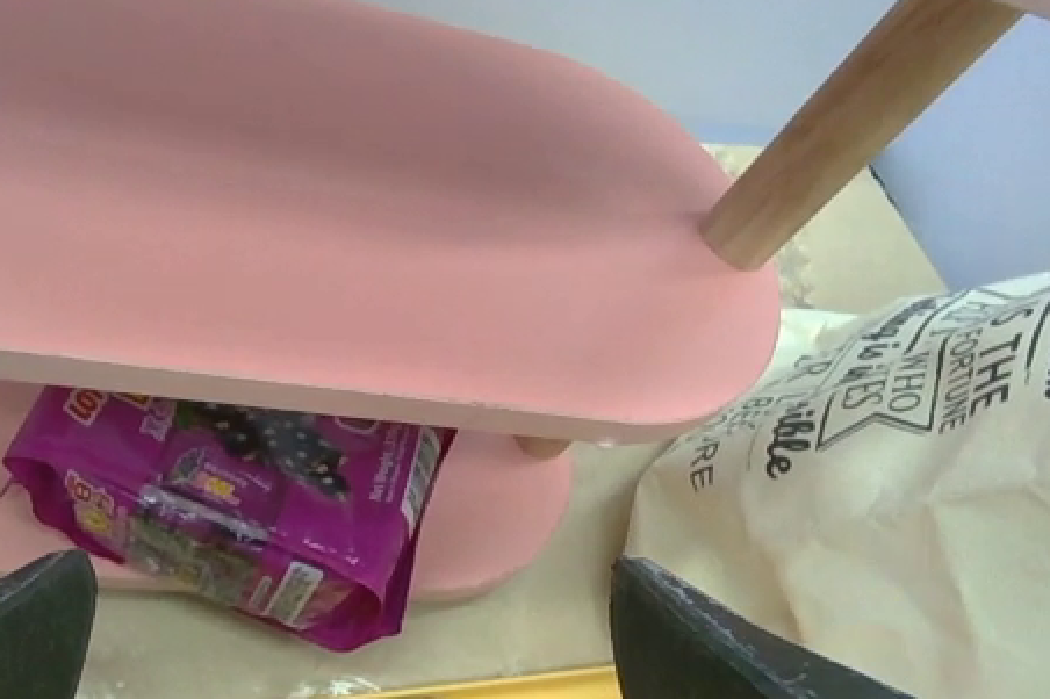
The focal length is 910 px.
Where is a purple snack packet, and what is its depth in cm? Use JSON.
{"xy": [233, 516], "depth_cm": 33.6}
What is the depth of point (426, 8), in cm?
55.6
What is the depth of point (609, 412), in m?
0.289
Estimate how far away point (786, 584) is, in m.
0.394
